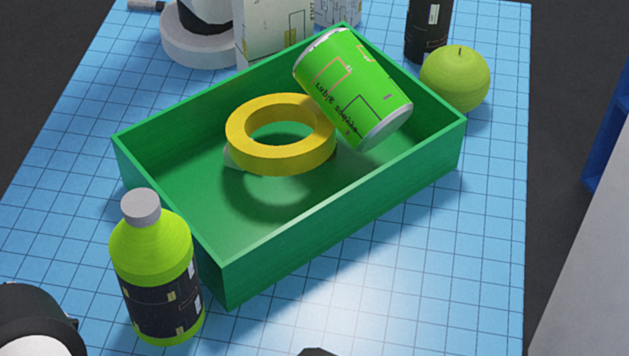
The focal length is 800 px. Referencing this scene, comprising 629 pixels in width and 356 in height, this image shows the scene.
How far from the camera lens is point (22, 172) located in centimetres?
86.4

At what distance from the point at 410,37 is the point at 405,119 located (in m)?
0.178

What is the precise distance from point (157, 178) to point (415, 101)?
29.0 cm

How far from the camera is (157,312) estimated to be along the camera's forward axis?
26.94 inches

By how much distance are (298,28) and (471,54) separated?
0.197 metres

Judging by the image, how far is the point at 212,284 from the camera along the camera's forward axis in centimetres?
74.7

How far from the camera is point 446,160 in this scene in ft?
2.775

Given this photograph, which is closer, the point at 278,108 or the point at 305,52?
the point at 305,52

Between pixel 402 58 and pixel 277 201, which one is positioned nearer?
pixel 277 201

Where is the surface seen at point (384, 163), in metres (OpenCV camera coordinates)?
(0.076, -0.016, 0.873)

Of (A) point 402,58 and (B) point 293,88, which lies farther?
(A) point 402,58

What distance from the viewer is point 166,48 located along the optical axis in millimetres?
976

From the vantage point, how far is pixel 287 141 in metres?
0.893

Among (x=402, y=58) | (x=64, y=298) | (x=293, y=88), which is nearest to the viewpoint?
(x=64, y=298)

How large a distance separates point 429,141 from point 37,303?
41.6 cm

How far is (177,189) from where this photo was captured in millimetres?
847

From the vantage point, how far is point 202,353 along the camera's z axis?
0.725 metres

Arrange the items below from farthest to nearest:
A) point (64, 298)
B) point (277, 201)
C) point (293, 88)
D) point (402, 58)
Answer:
point (402, 58) > point (293, 88) > point (277, 201) > point (64, 298)

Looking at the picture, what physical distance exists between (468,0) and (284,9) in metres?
0.305

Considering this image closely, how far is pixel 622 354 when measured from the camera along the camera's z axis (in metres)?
1.036

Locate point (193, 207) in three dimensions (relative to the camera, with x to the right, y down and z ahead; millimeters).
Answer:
(-126, 31, 830)

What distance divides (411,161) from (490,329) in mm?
179

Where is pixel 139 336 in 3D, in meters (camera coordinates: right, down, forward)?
(-0.160, 0.145, 0.733)
